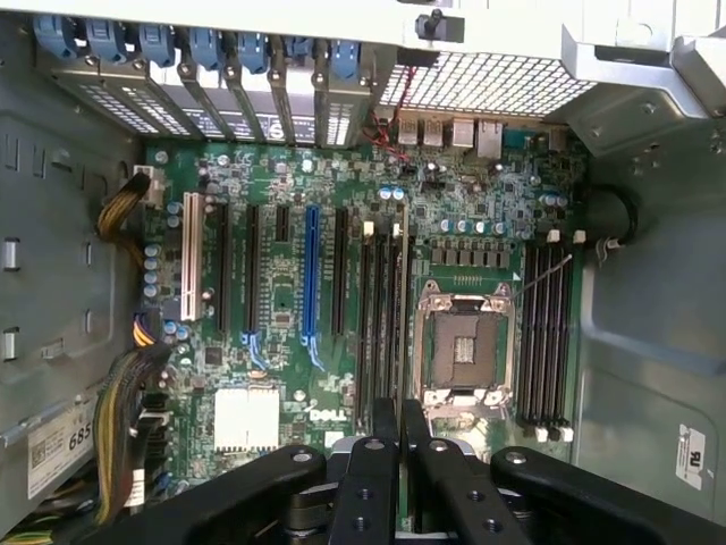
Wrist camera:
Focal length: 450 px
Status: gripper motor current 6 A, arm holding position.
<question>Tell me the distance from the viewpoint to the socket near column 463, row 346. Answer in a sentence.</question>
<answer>Relative to the camera, the socket near column 463, row 346 sits at a depth of 0.333m.</answer>
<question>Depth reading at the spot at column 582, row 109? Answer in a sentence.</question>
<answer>The camera is separated from the spot at column 582, row 109 by 0.261m.</answer>
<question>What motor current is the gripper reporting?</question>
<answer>The gripper motor current is 6 A.</answer>
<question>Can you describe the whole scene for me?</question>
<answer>A green circuit board sits inside an open grey metal computer case, with expansion slots on the left and a processor socket between two groups of long dark slots on the right. Bundles of coloured cables run down the left side, and blue clips line the top left edge. A black two-sided gripper comes in from the bottom.</answer>
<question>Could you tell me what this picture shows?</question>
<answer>It shows the inside of an open computer case with a green motherboard, and a black gripper reaching in from the bottom of the view.</answer>
